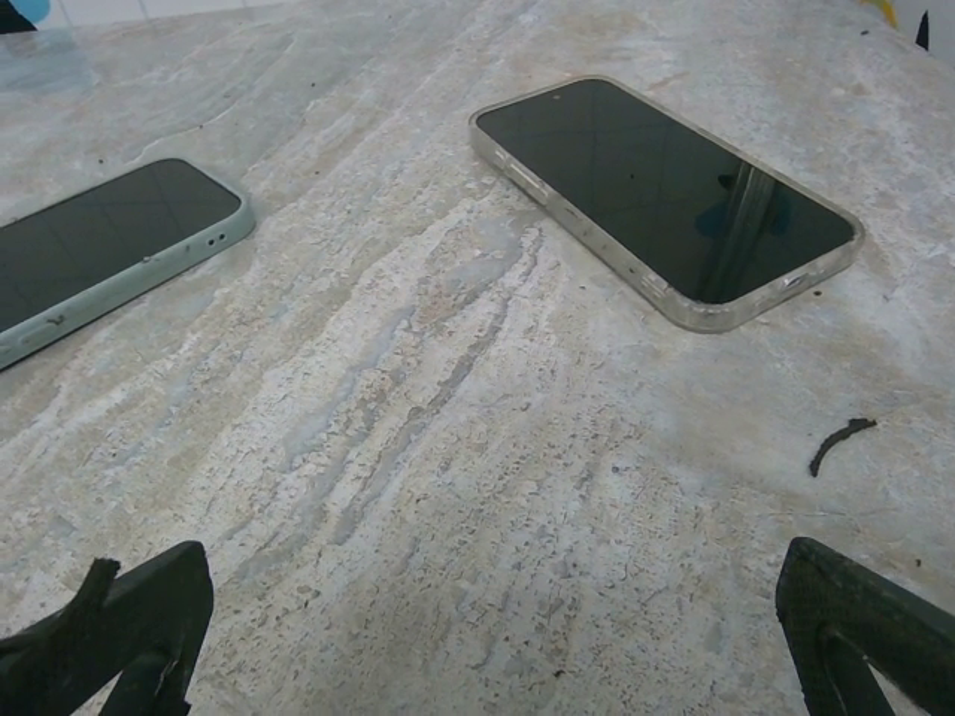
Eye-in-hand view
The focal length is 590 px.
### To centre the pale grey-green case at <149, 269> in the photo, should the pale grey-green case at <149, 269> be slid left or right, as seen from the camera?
right

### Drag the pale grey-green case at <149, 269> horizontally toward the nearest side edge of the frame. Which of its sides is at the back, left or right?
right

